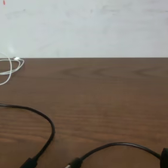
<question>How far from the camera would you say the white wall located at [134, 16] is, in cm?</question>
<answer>about 56.1 centimetres</answer>
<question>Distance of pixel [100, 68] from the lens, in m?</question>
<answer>about 0.552 metres</answer>
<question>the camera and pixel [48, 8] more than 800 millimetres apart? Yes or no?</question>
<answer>no</answer>
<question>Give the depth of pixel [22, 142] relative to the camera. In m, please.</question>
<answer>about 0.313 metres</answer>
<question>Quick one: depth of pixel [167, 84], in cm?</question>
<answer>about 48.4 centimetres</answer>
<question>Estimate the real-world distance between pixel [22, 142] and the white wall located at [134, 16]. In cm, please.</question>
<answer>about 45.0 centimetres</answer>
